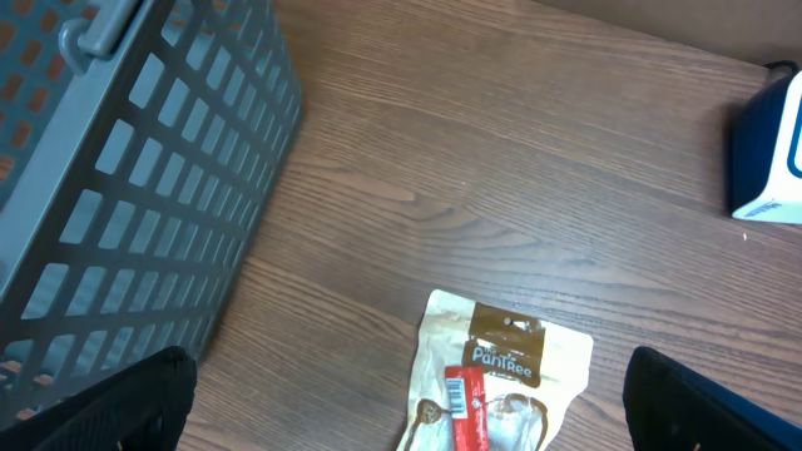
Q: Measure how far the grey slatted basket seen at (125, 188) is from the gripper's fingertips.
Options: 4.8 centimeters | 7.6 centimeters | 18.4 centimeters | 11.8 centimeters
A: 18.4 centimeters
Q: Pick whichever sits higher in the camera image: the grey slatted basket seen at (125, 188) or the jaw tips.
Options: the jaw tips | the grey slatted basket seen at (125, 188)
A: the grey slatted basket seen at (125, 188)
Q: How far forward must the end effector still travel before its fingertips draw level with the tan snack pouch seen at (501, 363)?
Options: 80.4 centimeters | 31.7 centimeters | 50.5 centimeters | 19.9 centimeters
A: 19.9 centimeters
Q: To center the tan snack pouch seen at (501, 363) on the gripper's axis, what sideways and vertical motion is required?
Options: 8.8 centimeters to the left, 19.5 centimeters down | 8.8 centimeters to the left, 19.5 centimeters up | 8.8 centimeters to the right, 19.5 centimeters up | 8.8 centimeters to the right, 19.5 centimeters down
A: 8.8 centimeters to the right, 19.5 centimeters down
